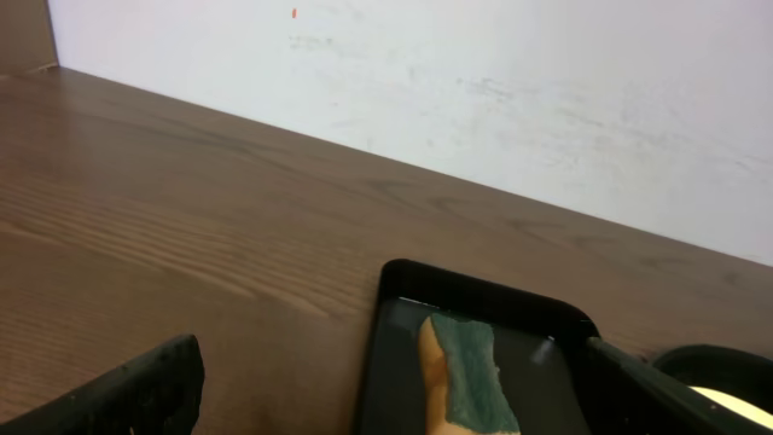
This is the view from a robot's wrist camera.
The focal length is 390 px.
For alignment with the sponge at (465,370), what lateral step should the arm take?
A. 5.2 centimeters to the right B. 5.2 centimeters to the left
A
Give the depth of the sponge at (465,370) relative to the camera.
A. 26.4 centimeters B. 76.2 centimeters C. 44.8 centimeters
A
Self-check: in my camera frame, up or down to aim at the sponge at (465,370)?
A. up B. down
B
